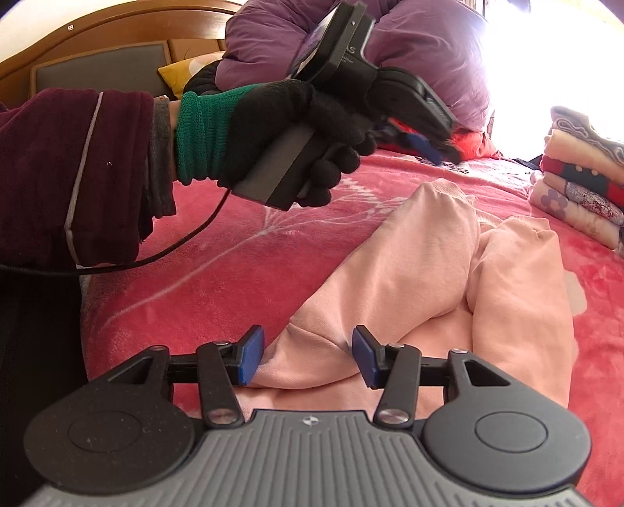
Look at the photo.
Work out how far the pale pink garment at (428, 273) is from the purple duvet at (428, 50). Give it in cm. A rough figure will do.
56 cm

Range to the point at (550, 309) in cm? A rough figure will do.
16 cm

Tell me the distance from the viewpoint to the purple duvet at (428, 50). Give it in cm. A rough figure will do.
46 cm

